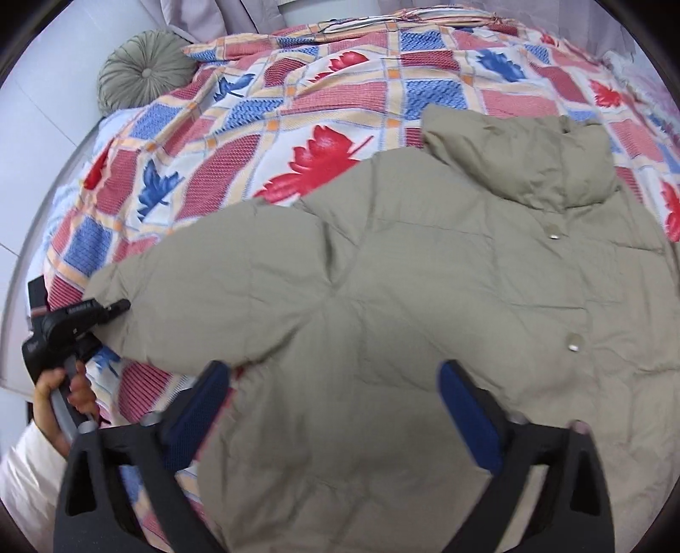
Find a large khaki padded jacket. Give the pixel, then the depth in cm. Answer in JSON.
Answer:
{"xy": [425, 298], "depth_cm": 17.7}

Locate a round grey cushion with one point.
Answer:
(143, 72)

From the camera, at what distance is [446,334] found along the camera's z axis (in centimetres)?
16.5

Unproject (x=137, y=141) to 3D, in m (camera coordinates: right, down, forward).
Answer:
(-0.389, -0.296, 0.346)

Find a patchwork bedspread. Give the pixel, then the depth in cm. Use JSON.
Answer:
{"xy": [340, 102], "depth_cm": 30.2}

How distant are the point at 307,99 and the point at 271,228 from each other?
10.51 inches

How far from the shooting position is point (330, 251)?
20.2 centimetres

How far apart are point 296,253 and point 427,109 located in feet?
0.740

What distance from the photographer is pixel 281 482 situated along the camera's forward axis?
14.6 centimetres

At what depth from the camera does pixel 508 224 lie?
0.185m

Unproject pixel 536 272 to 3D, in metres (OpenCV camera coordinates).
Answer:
(0.164, -0.015, 0.165)

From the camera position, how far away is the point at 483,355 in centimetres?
15.3

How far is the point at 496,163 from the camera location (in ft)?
0.599

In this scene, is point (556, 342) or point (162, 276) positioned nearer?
point (556, 342)

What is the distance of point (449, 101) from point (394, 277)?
1.022 feet

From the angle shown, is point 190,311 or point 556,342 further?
point 190,311

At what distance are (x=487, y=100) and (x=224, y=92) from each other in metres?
0.509

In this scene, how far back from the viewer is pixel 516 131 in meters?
0.180

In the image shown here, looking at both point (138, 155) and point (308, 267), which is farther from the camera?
point (138, 155)

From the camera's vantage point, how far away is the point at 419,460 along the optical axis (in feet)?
0.442
